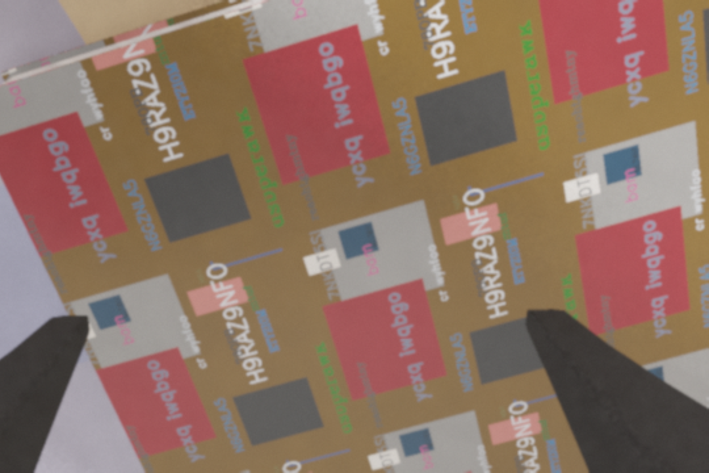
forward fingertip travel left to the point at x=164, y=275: 1.8cm.
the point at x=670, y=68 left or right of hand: Right.
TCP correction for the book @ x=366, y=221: 1.2cm right, then 1.1cm up.
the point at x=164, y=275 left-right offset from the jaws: 2.8cm left.
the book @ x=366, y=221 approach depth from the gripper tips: 2.0cm.
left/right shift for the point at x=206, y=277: 2.0cm left.
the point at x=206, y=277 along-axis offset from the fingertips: 1.8cm.
